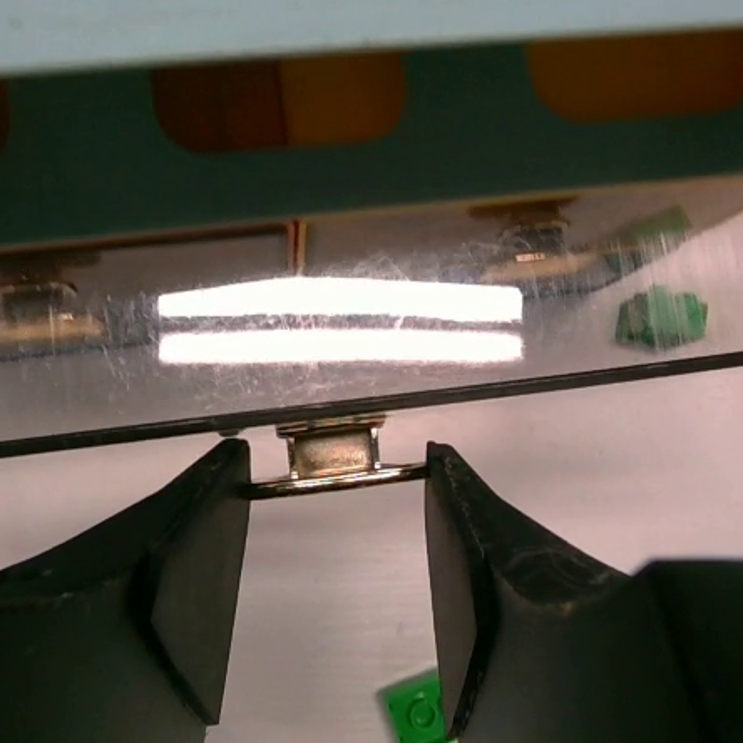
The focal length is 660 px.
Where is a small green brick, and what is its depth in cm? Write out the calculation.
Pixel: (661, 318)
Opposite edges: (661, 286), (661, 348)
Apparent span = 348 - 286 = 62 px
True span ≈ 3.5 cm
Depth = focal length * true span / apparent span = 660 * 3.5 / 62 = 37.3 cm
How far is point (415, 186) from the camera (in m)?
0.186
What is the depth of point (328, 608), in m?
0.321
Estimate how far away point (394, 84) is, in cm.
18.7
